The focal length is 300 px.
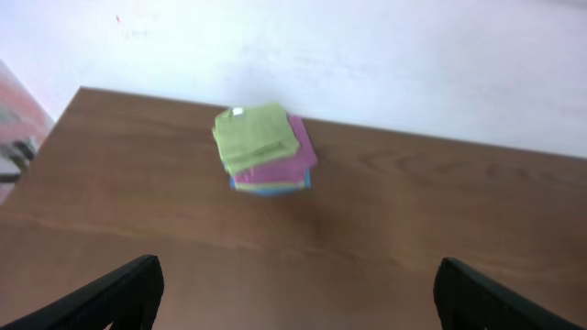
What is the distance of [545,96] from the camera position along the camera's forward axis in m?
0.690

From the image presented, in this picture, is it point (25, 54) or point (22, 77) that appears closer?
point (25, 54)

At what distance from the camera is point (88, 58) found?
70.2 cm

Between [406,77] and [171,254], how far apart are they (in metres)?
0.623

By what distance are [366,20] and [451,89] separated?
27.6cm

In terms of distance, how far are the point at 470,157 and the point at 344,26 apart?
1.566ft

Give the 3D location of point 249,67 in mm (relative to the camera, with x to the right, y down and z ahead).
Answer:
(-106, -227, 690)

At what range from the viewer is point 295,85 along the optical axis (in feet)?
2.375

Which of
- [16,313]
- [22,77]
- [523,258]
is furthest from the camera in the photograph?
[22,77]

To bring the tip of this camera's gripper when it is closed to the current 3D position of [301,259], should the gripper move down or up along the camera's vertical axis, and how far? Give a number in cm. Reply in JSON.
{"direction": "down", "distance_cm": 15.1}

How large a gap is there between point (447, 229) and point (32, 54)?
41.18 inches

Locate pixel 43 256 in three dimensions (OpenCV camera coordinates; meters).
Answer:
(-0.454, 0.164, 0.531)

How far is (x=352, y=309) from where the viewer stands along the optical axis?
1.785 ft

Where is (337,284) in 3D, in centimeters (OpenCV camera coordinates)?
(7.9, 22.7, 56.5)

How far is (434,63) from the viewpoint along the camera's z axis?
64.4cm

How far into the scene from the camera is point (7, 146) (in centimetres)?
80.2

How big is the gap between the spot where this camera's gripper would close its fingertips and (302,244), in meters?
0.519

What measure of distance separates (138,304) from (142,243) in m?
0.551

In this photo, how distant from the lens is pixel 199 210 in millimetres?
612

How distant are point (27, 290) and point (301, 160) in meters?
0.523

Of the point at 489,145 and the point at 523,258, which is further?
the point at 489,145

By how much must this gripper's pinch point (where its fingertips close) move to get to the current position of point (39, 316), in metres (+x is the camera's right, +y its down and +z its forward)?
(-0.050, -0.004, -0.037)

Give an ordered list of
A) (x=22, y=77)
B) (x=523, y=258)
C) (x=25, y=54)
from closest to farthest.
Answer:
(x=523, y=258)
(x=25, y=54)
(x=22, y=77)

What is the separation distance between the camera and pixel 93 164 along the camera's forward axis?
0.638 meters

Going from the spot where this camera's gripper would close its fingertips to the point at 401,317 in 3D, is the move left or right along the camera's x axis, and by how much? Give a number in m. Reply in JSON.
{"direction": "right", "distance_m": 0.196}

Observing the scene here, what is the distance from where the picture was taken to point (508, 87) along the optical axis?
2.228 feet
